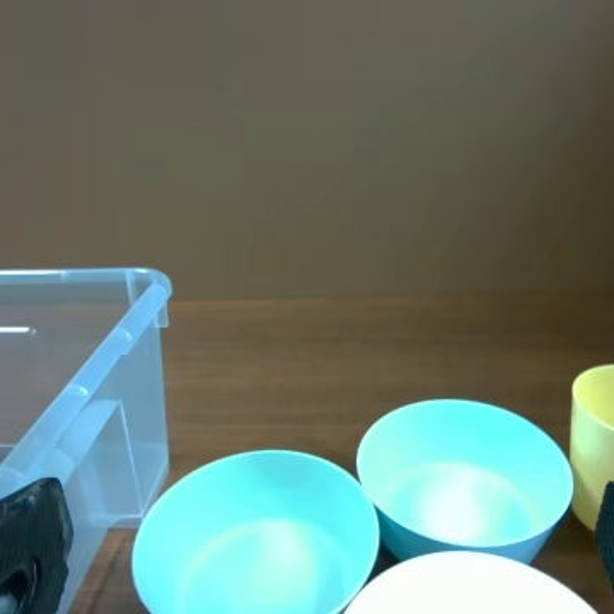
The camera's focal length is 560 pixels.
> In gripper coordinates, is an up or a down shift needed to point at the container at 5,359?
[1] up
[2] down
[2]
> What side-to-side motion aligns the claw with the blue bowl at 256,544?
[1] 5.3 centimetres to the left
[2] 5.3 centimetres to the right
[1]
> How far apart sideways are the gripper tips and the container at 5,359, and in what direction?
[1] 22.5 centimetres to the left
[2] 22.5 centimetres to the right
[1]
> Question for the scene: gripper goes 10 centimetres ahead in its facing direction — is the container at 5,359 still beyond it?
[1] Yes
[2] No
[1]
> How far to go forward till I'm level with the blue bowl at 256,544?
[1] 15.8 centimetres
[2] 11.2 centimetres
[1]
